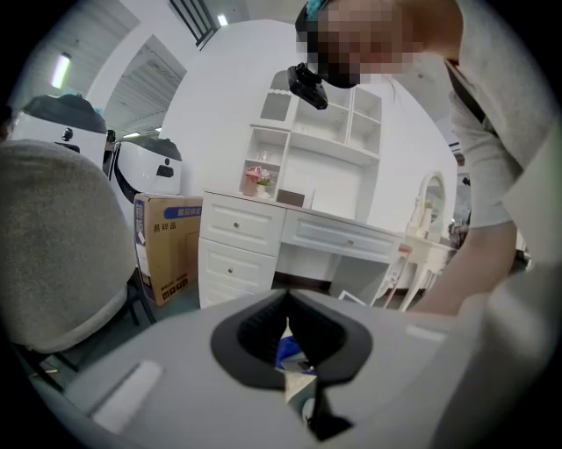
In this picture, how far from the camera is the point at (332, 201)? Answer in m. 1.127 m.
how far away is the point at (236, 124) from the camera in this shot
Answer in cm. 104.7 cm.
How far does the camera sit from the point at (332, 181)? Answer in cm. 110.8 cm.
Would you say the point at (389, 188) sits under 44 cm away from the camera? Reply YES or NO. NO.
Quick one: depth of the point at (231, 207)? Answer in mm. 558 mm.
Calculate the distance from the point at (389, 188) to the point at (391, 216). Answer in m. 0.280 m.
